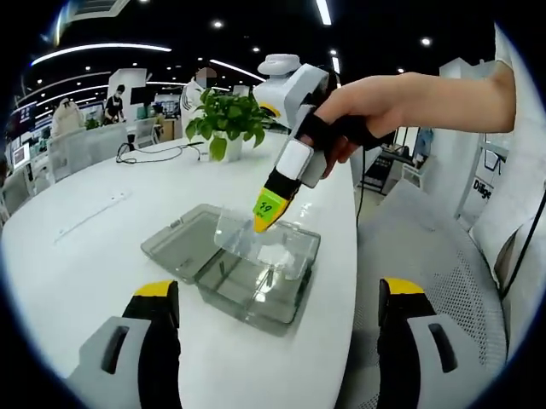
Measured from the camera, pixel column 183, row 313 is 0.165 m away.
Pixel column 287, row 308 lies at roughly 0.199 m from the camera.
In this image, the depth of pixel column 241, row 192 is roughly 0.468 m.
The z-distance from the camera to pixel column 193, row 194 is 0.427 m.
